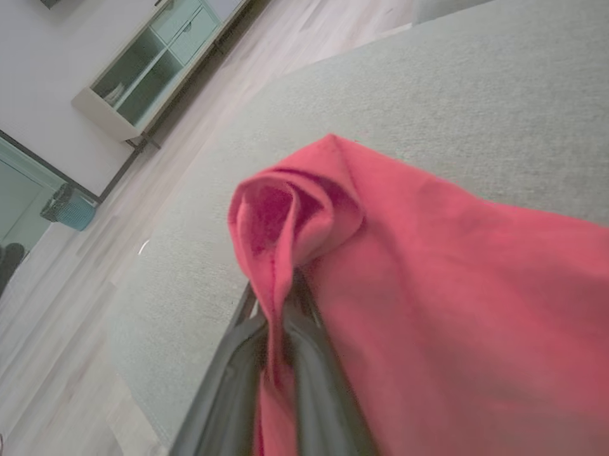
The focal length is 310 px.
Tell me the distance from the viewpoint to the spot at (580, 161). Reply in plain English.
Looks like 16.6cm.
If you measured from the camera, how much farther would the spot at (151, 325) be than the spot at (497, 158)? Reply in plain English.
The spot at (151, 325) sits 13.3cm further back.
Of the two, the spot at (239, 367) and the spot at (158, 393), which one is farther back? Reply in plain English.
The farther one is the spot at (158, 393).
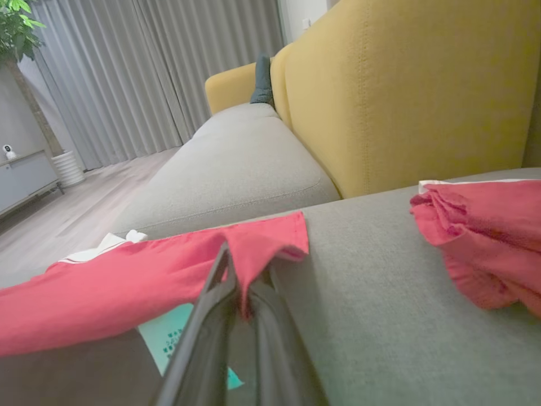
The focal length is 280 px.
Tell me the distance from the viewpoint to the spot at (72, 76). Reply in plain English.
Looks like 334.5cm.
Of the two, the spot at (431, 272) and the spot at (510, 80), which one is farther back? Reply in plain English.
The farther one is the spot at (510, 80).
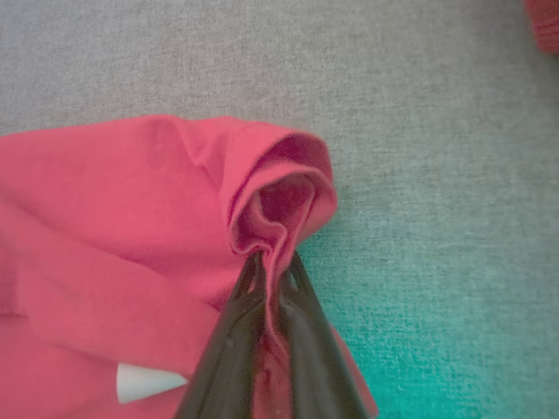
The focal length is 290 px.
Tell me the distance from the viewpoint to the jersey at (70, 203). Reply in plain English.
Looks like 11.5cm.
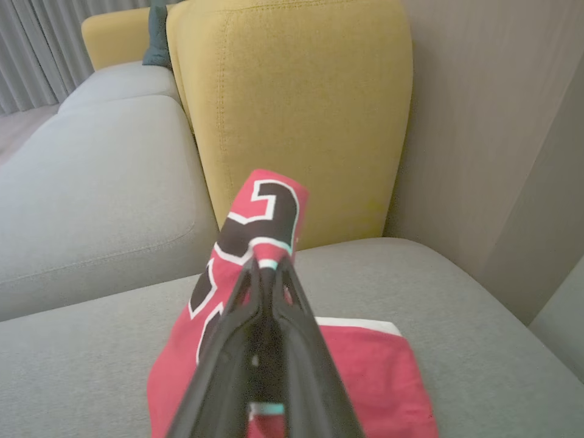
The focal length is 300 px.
Tell me the distance from the viewpoint to the spot at (344, 300). Reply in plain English.
Looks like 35.4cm.
